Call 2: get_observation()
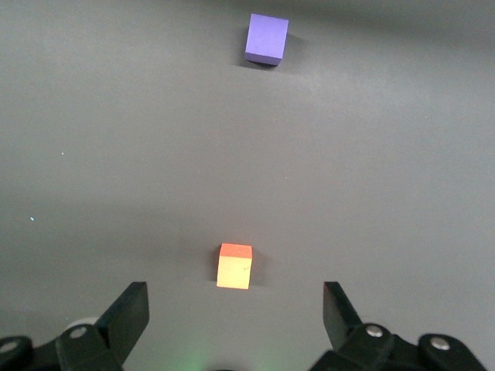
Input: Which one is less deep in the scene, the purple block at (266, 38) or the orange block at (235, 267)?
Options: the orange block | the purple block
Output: the purple block
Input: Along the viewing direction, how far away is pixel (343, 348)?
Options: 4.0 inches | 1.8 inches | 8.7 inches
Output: 4.0 inches
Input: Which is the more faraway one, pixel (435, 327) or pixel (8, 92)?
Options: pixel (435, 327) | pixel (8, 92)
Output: pixel (435, 327)
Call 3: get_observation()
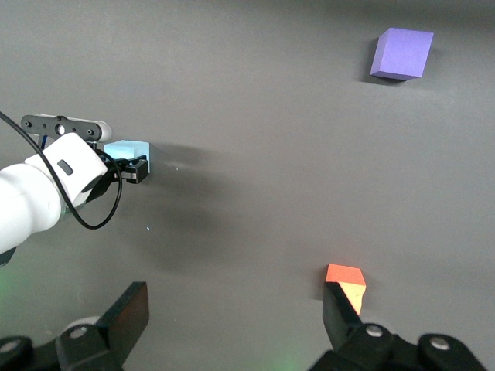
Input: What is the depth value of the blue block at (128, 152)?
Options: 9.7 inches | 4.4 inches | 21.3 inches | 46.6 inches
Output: 21.3 inches
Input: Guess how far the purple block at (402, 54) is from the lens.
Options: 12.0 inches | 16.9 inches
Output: 16.9 inches
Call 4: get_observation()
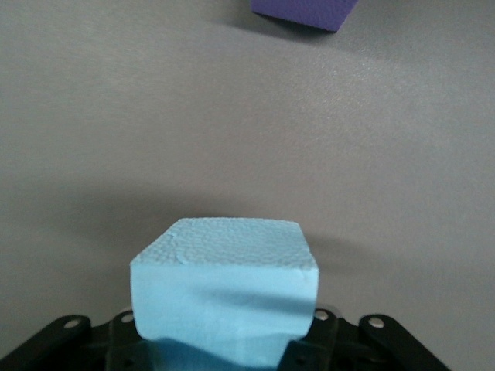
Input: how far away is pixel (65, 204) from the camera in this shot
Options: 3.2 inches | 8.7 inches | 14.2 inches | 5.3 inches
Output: 8.7 inches
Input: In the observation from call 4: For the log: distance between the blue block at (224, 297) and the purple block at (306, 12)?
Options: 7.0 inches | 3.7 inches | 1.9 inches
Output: 7.0 inches
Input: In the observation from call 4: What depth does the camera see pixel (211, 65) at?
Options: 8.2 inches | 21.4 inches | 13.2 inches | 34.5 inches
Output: 8.2 inches
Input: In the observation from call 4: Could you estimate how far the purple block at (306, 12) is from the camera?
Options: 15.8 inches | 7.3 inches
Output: 7.3 inches
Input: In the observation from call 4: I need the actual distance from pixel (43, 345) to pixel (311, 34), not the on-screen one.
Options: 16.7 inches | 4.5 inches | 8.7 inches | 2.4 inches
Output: 8.7 inches
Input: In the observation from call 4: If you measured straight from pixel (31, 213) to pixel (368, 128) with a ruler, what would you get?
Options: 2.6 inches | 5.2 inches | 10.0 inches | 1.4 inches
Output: 10.0 inches
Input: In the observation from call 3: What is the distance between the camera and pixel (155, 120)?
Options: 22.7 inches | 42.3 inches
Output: 22.7 inches
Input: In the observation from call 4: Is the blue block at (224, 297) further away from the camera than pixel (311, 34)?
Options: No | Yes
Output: No
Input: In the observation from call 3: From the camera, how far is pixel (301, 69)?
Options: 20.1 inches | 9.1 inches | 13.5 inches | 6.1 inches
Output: 20.1 inches
